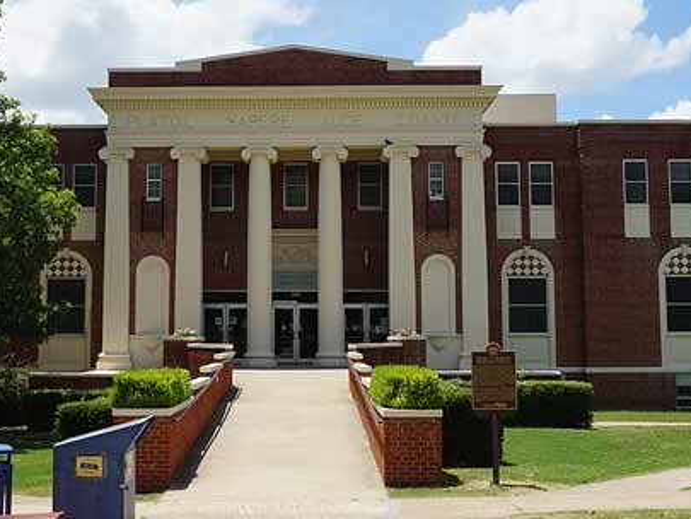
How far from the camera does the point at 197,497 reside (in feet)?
46.3

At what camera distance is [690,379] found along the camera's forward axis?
36200mm

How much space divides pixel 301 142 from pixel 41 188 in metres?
9.41

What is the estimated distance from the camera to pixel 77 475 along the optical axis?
1067 centimetres

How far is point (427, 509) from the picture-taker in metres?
13.0

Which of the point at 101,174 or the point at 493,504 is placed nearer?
the point at 493,504

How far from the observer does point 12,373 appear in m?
27.0

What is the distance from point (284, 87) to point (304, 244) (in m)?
5.82

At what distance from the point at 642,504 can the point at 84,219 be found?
2696cm

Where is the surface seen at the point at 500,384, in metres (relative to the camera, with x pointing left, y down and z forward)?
(-2.30, 1.86, 15.69)

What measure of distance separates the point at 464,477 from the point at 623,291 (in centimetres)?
2163

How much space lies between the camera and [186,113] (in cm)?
3541

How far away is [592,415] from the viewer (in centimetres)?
2807

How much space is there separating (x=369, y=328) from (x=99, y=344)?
9347 millimetres

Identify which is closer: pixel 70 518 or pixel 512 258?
pixel 70 518

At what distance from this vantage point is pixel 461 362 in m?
34.4

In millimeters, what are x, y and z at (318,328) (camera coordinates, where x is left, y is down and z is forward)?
(943, 2366, 35871)

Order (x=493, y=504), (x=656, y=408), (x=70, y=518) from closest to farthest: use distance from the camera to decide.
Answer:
(x=70, y=518) → (x=493, y=504) → (x=656, y=408)

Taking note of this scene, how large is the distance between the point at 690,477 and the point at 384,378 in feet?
16.1

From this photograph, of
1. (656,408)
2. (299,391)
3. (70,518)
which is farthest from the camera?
(656,408)

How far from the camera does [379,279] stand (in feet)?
122

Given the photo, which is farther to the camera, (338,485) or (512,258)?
(512,258)

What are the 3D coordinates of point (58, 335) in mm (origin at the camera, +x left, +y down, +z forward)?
(9965, 2640, 35999)
